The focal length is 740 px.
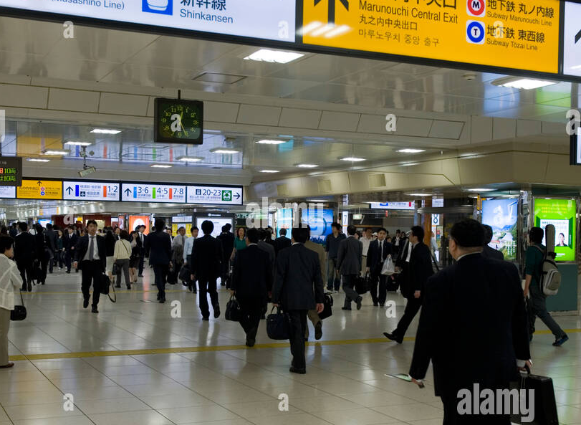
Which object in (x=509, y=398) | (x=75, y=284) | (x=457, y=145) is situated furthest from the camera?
(x=75, y=284)

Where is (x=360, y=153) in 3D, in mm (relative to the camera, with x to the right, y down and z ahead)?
(1603, -1352, 17072)

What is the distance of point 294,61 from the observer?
6907 mm

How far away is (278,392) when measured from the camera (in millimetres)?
6961

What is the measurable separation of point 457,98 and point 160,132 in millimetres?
3435

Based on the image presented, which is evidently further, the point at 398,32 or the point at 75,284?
the point at 75,284

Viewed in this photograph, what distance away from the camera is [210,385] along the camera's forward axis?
7230mm

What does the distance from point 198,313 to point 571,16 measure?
947cm

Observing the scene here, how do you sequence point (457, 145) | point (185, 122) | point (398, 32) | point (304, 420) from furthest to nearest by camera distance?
1. point (457, 145)
2. point (185, 122)
3. point (304, 420)
4. point (398, 32)

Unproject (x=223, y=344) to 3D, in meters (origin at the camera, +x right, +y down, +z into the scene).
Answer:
(-0.90, 1.77, 9.89)

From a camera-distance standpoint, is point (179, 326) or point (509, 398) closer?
point (509, 398)

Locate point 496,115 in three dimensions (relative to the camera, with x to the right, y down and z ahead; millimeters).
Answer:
(2728, -1288, 9952)

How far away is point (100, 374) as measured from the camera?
7.74m

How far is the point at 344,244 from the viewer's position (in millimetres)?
14597

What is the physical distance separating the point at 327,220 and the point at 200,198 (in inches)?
163

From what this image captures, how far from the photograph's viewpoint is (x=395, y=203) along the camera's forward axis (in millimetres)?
22130

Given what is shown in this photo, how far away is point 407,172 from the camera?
18331 mm

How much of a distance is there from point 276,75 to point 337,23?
2894 mm

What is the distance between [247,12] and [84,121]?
746cm

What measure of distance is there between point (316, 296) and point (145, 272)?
20211mm

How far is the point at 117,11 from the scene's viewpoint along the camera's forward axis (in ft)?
13.8

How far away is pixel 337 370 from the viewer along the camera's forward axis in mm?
8145

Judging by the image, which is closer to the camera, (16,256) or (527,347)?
(527,347)
